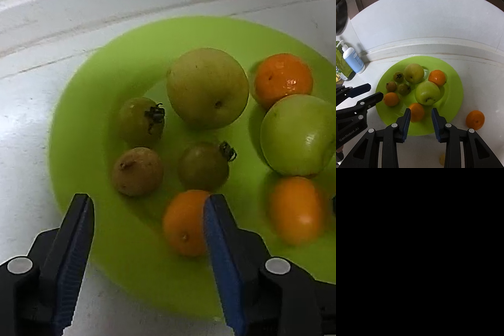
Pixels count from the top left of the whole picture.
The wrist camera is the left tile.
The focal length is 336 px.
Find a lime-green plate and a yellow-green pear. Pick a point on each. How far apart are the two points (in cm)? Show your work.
Lime-green plate: pixel (93, 97), depth: about 21.3 cm
Yellow-green pear: pixel (207, 88), depth: about 18.6 cm
Difference in the image plane: about 6.9 cm
Depth difference = 21.3 - 18.6 = 2.7 cm
Straight-line distance = sqrt(difference in the image plane^2 + depth difference^2) = sqrt(6.9^2 + 2.7^2) = 7.4 cm
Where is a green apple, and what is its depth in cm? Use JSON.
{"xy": [301, 134], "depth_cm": 16.4}
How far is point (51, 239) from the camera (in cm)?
9.6
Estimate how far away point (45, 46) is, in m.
0.271
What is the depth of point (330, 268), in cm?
14.7
